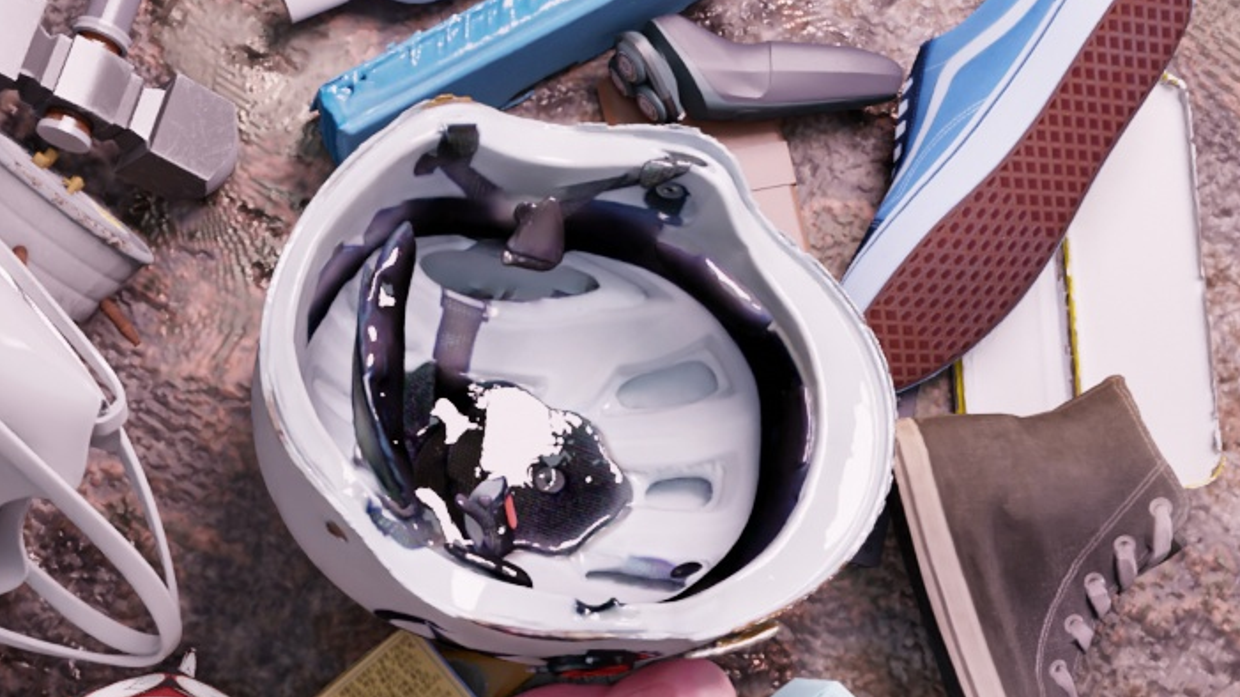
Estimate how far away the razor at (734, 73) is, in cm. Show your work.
Opposite edges: (610, 71), (903, 71)
Actual size across the line of sight ≈ 14.2 cm
Apparent size = 903 − 610 = 293 px
Focal length ≈ 1620 px
Distance from the camera = focal length × actual size / apparent size = 1620 × 14.2 / 293 = 78.5 cm
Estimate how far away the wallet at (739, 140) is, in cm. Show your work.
Opposite edges: (597, 86), (799, 215)
Actual size across the line of sight ≈ 11.8 cm
Apparent size = √((799 − 597)² + (215 − 86)²) = 240 px
Distance from the camera = focal length × actual size / apparent size = 1620 × 11.8 / 240 = 79.7 cm
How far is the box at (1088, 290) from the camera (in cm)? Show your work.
Opposite edges: (1168, 72), (1208, 482)
Actual size across the line of sight ≈ 20.3 cm
Apparent size = √((1208 − 1168)² + (482 − 72)²) = 412 px
Distance from the camera = focal length × actual size / apparent size = 1620 × 20.3 / 412 = 79.8 cm
